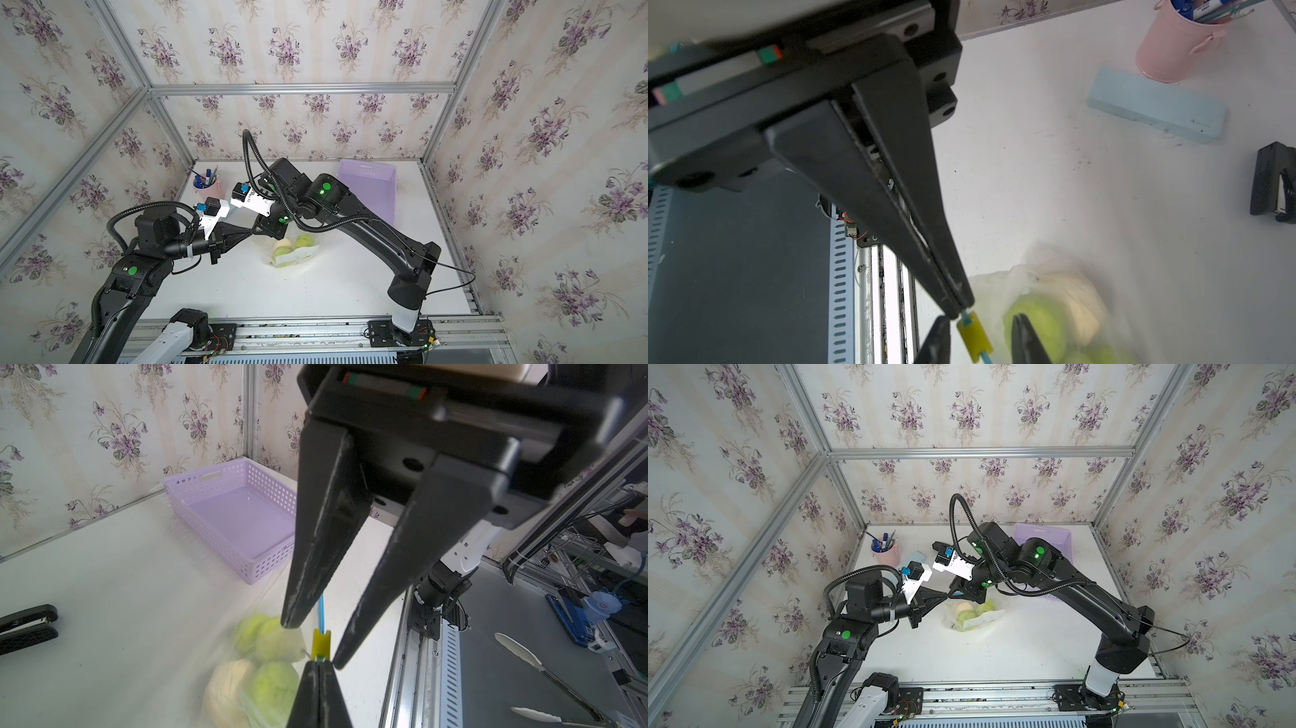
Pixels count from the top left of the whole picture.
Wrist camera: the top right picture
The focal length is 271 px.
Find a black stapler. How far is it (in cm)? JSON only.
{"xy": [1276, 182], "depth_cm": 37.1}
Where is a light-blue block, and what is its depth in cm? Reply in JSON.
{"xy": [1156, 105], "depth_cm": 43.7}
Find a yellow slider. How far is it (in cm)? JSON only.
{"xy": [975, 339], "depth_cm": 10.5}
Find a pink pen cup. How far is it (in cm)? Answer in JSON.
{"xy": [1176, 40], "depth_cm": 40.1}
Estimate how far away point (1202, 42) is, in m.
0.387
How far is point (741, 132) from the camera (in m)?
0.068
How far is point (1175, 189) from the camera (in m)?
0.412
